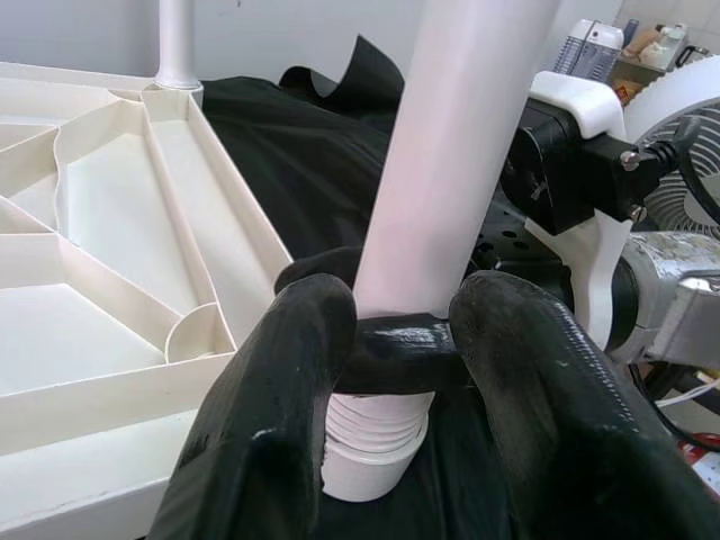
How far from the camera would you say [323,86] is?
590 mm

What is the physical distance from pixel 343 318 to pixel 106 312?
0.539 ft

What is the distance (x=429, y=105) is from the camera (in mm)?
125

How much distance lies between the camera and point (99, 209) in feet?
0.92

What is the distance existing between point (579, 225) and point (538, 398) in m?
0.12

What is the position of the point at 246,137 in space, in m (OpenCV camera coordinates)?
(-0.117, -0.135, 0.459)

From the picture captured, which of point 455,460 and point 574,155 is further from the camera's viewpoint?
point 455,460

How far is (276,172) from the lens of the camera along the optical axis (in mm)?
410

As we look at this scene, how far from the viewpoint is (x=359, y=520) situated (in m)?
0.19

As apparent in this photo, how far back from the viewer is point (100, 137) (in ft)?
1.16

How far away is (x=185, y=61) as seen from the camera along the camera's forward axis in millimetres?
384

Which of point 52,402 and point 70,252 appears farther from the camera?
point 70,252

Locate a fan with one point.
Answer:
[660, 107]

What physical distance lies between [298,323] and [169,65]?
38.5cm

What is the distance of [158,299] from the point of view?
0.20 meters

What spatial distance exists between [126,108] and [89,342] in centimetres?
26.2

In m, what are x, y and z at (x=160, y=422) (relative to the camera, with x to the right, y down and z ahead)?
(-0.075, 0.055, 0.168)

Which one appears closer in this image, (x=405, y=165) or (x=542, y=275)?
(x=405, y=165)
